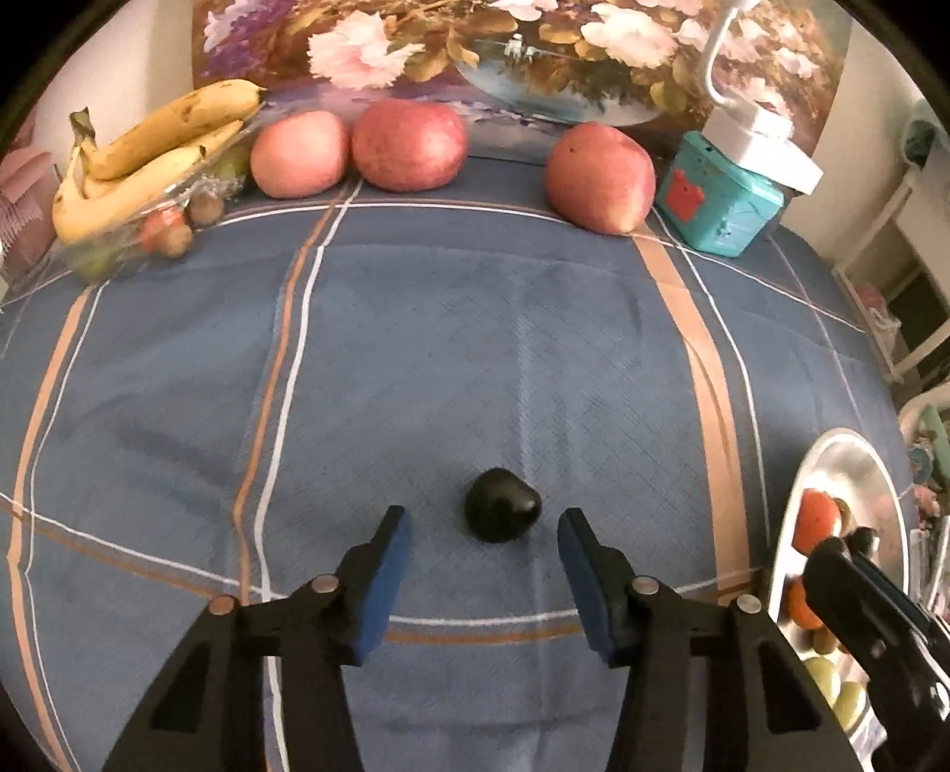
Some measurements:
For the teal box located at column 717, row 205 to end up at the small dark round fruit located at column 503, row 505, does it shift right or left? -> Left
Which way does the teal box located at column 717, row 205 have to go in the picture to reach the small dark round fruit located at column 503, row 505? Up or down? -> Down
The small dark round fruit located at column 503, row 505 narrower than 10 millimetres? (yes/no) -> No
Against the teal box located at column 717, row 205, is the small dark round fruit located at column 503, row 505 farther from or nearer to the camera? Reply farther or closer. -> Closer
